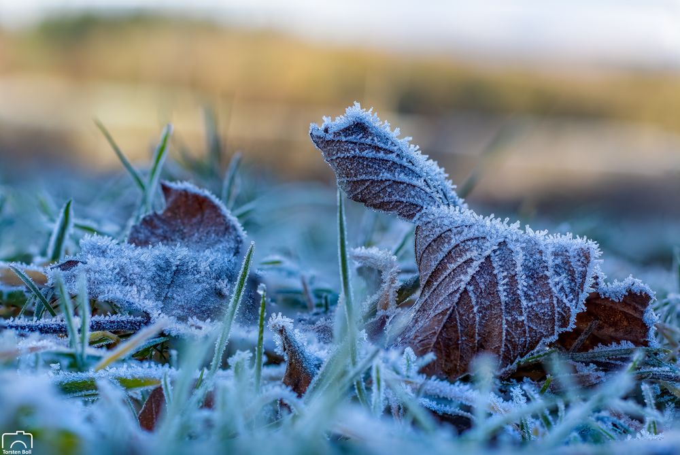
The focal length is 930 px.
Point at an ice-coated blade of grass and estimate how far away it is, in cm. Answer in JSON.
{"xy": [348, 289], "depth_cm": 18.1}
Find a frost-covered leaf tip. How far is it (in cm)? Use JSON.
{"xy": [381, 164], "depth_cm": 19.6}
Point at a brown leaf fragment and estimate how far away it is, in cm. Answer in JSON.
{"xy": [479, 262], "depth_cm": 18.7}
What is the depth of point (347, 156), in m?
0.195
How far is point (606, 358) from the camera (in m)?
0.199
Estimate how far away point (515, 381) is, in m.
0.199
